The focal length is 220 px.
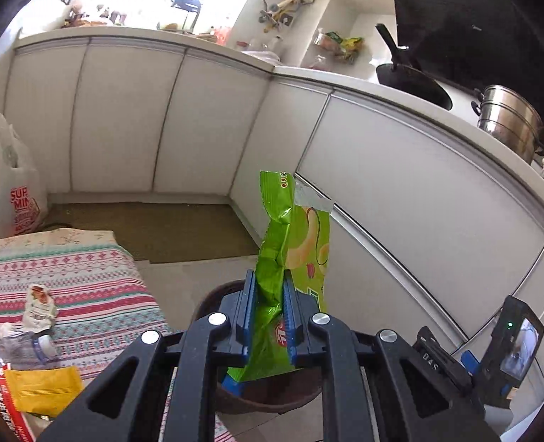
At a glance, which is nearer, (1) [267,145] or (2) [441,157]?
(2) [441,157]

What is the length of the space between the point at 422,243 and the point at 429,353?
34.1cm

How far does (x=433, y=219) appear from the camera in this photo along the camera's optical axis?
0.382 metres

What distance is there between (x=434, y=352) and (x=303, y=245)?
0.162m

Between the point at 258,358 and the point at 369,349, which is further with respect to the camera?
the point at 258,358

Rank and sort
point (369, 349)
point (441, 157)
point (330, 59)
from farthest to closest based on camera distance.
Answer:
point (330, 59) > point (441, 157) > point (369, 349)

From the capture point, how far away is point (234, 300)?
93 mm

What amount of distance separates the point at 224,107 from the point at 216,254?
615mm

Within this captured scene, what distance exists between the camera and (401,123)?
1.404ft

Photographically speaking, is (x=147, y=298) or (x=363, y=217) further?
(x=363, y=217)

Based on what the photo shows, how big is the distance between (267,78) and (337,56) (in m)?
0.634

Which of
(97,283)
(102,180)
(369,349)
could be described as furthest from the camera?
(102,180)

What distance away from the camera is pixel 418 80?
1.606ft

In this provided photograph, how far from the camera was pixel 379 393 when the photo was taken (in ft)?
0.156

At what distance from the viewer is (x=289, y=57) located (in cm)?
111.4

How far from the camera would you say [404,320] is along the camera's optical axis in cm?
42.1

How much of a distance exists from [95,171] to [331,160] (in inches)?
35.53

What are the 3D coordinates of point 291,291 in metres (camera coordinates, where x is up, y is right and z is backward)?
(-0.033, 0.009, -0.100)

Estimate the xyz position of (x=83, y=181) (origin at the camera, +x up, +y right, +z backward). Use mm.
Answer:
(171, -787, -652)

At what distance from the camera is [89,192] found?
700mm

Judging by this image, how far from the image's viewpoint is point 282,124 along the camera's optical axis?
78.2 cm

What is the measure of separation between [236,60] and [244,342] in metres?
0.947

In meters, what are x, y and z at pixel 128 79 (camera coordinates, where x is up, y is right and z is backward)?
(0.515, -0.515, -0.536)
